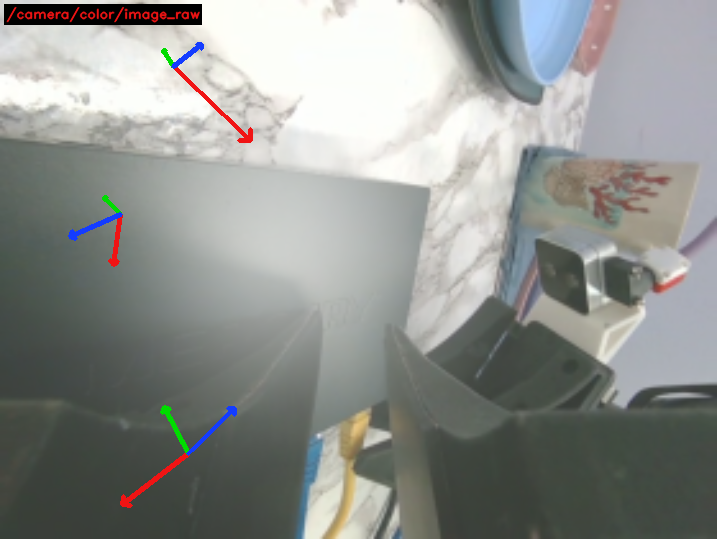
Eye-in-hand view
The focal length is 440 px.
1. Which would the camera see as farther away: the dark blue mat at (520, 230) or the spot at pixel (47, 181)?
dark blue mat at (520, 230)
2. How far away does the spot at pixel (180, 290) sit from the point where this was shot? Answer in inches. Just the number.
4.4
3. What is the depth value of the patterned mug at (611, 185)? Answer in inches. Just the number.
15.3
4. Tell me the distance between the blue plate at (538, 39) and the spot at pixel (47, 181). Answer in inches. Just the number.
13.5
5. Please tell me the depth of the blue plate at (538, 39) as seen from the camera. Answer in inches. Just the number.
12.6
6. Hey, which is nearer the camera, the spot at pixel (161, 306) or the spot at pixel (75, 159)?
spot at pixel (75, 159)
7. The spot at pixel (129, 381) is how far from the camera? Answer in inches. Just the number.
4.2
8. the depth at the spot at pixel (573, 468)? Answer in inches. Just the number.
1.2
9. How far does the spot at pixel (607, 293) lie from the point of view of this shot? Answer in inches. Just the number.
9.2
